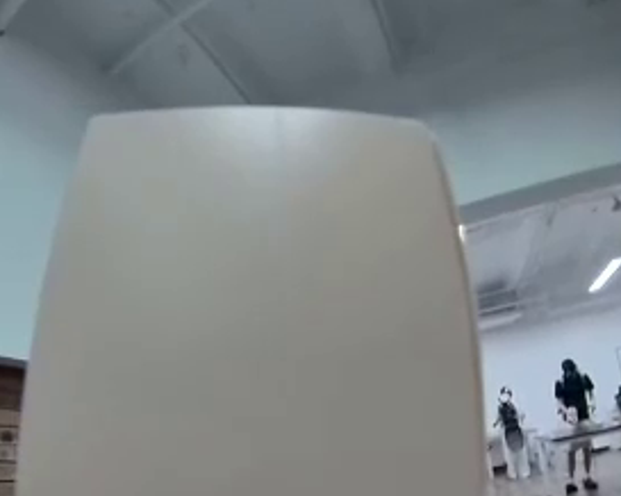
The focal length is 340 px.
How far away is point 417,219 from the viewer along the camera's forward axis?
74mm

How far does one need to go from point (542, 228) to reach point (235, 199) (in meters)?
4.908

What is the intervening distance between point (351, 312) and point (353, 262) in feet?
0.033

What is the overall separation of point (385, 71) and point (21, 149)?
211.5 centimetres

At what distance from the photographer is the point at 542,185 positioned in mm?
1674

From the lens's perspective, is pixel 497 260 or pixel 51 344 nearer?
pixel 51 344

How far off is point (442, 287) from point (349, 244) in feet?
0.066

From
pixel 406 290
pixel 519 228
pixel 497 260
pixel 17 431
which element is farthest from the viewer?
pixel 497 260

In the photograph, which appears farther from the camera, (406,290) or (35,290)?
(35,290)

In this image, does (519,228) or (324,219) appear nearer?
(324,219)

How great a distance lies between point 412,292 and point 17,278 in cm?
122.5

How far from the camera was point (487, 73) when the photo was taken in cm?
203.3

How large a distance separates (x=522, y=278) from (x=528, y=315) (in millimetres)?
651

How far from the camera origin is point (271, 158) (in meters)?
0.077

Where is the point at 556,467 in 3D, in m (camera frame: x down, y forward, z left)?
(2.724, 3.703, -3.604)

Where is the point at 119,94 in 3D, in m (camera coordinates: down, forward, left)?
(-0.906, 1.757, 0.998)

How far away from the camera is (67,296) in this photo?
0.186 ft

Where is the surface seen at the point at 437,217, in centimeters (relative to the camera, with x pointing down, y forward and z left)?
(-0.7, 7.5, -2.7)

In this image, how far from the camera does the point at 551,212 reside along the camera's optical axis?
12.558ft

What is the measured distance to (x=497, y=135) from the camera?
6.098ft

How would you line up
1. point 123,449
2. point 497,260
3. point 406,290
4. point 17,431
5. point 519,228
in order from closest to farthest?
1. point 123,449
2. point 406,290
3. point 17,431
4. point 519,228
5. point 497,260

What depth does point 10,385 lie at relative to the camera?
30.65 inches

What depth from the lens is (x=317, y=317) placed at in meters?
0.061
